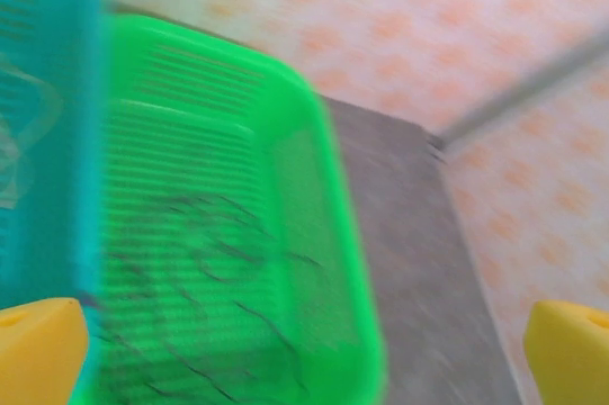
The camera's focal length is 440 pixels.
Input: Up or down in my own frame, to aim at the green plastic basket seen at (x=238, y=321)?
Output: Down.
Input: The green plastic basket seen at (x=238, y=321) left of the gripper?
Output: Yes.
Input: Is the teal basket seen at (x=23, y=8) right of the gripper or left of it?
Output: Left.
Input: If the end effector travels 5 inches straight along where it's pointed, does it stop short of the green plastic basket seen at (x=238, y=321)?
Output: Yes.
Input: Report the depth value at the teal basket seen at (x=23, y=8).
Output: 15.3 inches.
